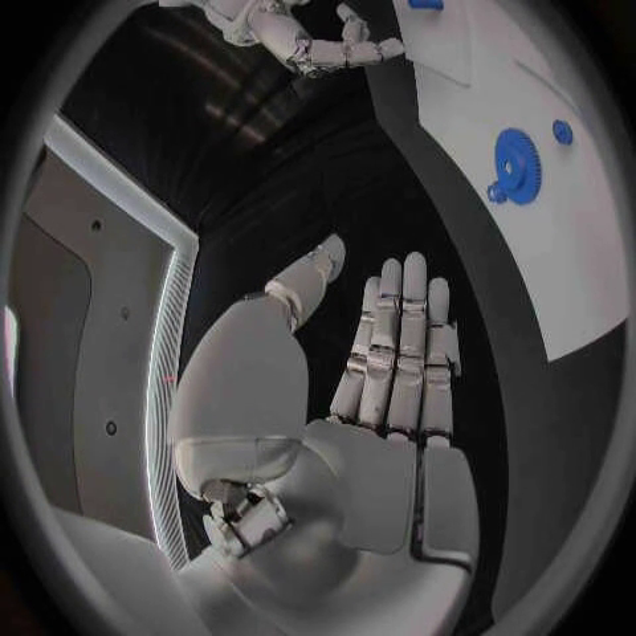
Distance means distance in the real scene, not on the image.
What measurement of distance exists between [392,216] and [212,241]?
127.8 centimetres

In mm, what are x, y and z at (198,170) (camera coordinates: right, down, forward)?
(-835, -813, 899)

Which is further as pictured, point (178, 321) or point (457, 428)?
point (178, 321)

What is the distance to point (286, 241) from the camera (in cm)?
85.2

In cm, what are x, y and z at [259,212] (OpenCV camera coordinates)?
(-38.2, -53.0, 100.9)

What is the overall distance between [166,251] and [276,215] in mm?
962

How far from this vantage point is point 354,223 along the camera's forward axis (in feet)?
2.332

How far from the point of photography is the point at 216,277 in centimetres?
107.8

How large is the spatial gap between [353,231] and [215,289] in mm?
909

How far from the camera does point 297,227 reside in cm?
84.2

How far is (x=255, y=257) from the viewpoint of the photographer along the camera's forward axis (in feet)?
3.066

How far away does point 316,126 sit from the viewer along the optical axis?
2.789ft

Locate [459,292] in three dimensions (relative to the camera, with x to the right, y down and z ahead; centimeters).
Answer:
(44.1, -6.8, 46.9)

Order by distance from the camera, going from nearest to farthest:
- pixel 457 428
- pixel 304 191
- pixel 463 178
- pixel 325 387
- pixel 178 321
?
pixel 463 178 < pixel 457 428 < pixel 325 387 < pixel 304 191 < pixel 178 321

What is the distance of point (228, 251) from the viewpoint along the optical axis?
107.2 cm

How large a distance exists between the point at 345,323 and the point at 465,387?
435mm

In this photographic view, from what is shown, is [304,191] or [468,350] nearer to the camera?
[468,350]

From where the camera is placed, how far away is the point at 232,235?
1094 mm

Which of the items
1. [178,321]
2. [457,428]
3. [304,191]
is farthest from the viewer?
[178,321]

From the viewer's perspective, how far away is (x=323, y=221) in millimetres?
780

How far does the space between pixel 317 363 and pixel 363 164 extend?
2.560 ft

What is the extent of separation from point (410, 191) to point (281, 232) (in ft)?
2.085

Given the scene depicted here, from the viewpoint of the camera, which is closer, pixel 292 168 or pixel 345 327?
pixel 345 327
